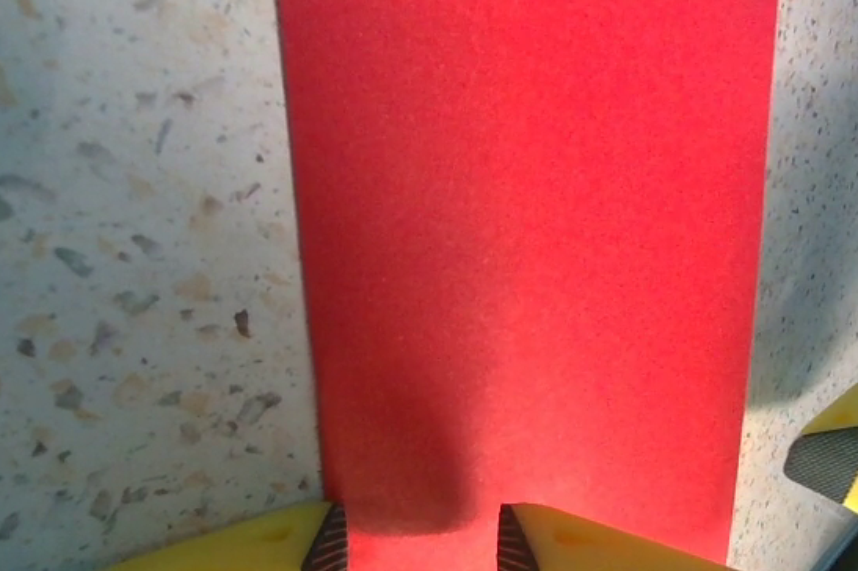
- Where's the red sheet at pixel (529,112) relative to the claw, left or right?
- Right.
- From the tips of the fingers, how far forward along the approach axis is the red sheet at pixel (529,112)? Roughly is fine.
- 3 centimetres.
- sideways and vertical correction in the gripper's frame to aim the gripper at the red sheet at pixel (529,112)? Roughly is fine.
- Right: 2 centimetres, then up: 6 centimetres.
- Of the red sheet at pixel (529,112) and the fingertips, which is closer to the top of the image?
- The red sheet at pixel (529,112).
